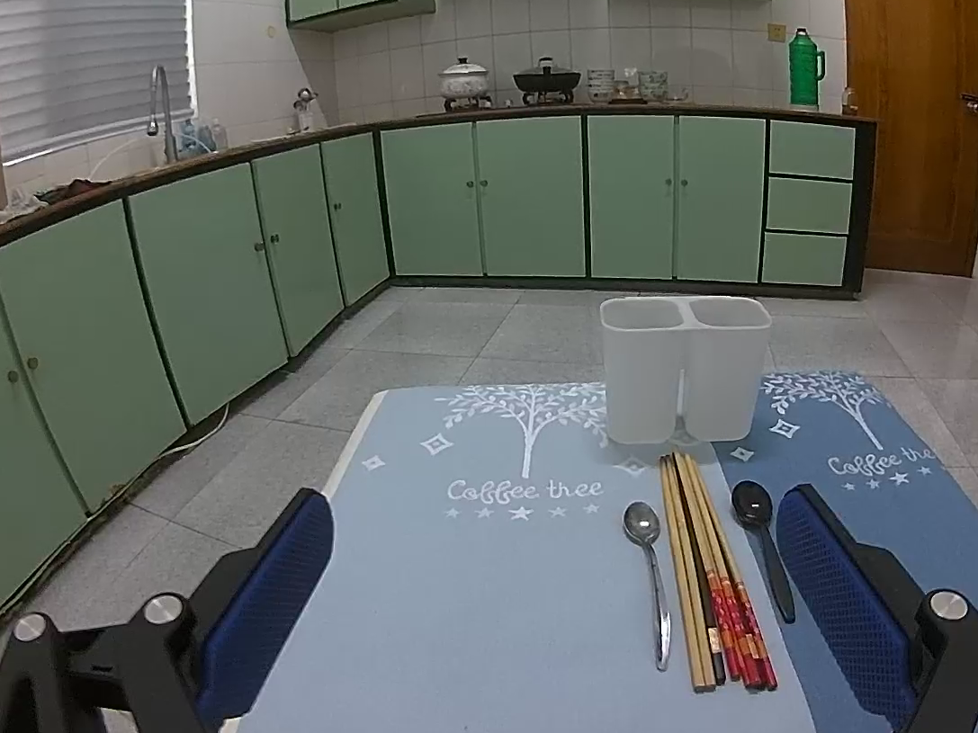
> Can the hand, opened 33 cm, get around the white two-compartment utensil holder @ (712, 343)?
yes
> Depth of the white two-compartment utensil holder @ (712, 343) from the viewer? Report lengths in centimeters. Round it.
46 cm
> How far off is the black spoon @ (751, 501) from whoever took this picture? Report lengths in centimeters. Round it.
41 cm
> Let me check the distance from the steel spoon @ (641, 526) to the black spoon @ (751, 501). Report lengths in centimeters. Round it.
9 cm
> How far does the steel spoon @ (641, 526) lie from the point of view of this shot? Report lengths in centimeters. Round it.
40 cm
